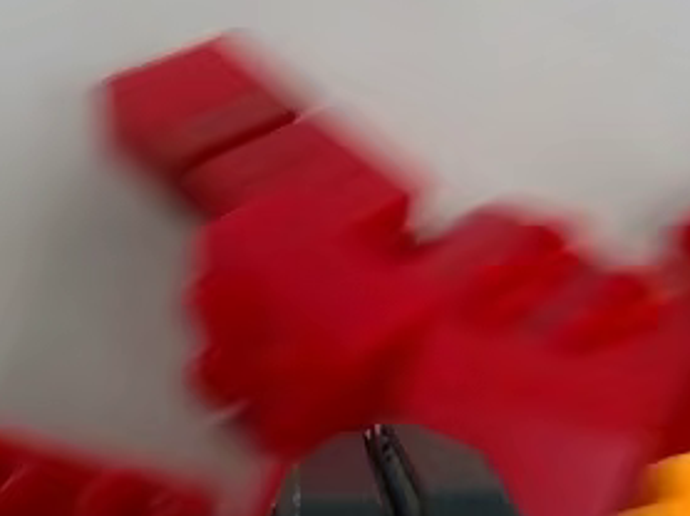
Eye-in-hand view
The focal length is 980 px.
Farther one, the spot at (155, 502) or the spot at (502, 274)?
The spot at (502, 274).
Depth of the spot at (515, 370) from the viewer?
12.2 cm.
Quick one: depth of the spot at (485, 370)?
12.2 cm.
Pick the farther one: the spot at (452, 494) or the spot at (574, 390).
The spot at (574, 390).
depth of the spot at (609, 346)
12.9 cm.
Distance, the spot at (502, 274) to the spot at (574, 390)?
2.4 cm.
what's the real distance the spot at (485, 370) to the spot at (515, 370)
0.4 cm.
